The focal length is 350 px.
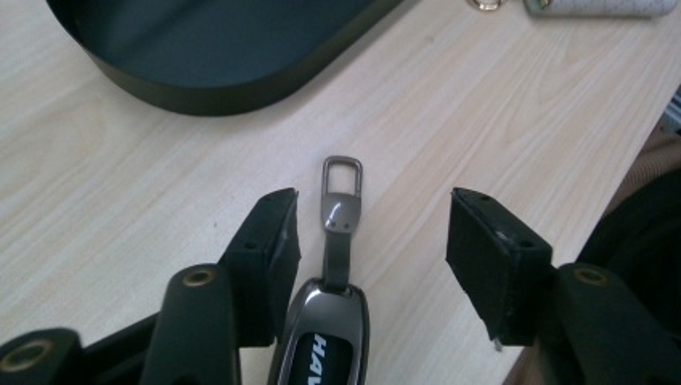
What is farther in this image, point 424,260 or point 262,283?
point 424,260

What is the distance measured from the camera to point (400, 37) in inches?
8.66

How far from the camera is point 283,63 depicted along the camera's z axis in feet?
0.665

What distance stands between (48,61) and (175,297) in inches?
7.63

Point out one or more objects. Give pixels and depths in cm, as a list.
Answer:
- dark key fob [325,337]: 15.1 cm

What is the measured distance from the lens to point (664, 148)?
0.988 ft

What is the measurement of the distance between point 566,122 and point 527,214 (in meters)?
0.071

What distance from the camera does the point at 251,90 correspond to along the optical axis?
0.565ft

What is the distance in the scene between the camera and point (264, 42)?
0.669ft

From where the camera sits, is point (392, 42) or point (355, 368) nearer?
point (355, 368)

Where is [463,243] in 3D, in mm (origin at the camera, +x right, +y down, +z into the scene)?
(33, 14, 94)

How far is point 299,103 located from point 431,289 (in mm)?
124

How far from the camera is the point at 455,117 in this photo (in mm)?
210

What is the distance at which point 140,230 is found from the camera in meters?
0.168

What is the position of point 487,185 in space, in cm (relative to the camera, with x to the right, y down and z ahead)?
(8.5, -0.4, 20.2)

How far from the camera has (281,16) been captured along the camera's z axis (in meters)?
0.210

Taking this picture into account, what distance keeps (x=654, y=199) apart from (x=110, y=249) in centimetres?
36.8

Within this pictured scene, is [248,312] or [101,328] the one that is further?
[101,328]
